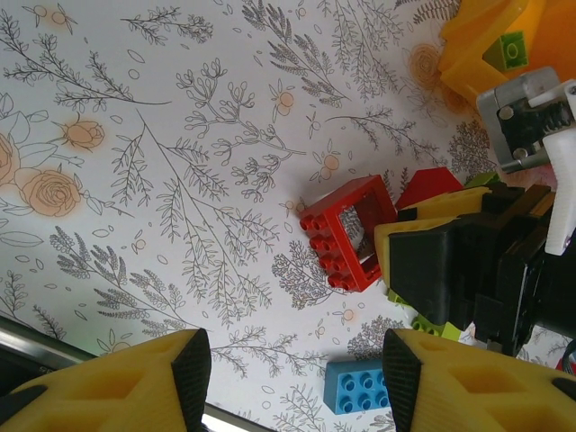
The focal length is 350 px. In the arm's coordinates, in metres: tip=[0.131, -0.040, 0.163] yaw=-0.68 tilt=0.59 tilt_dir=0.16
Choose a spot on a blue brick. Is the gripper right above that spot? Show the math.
Blue brick: at (360, 389)
Going straight down, the gripper lands at: (202, 263)
Offset right in the image ~ 0.111 m
Offset up in the image ~ -0.102 m
Image right, in the arm's axes = (cos(yaw), sin(yaw)) = (cos(-0.68), sin(-0.68)) = (0.778, -0.629)
Image up, in the arm's axes = (-sin(yaw), cos(yaw)) = (0.629, 0.778)
Move = offset right * image right + offset up * image up = 0.111 * (0.778, -0.629) + (-0.102) * (0.629, 0.778) = (0.022, -0.149) m
Target = tip + move = (0.131, -0.040) + (0.022, -0.149) = (0.153, -0.189) m
Length of the move = sqrt(0.022**2 + (-0.149)**2) = 0.151 m
Lined up (within 0.02 m)? 0.151 >= 0.02, so no
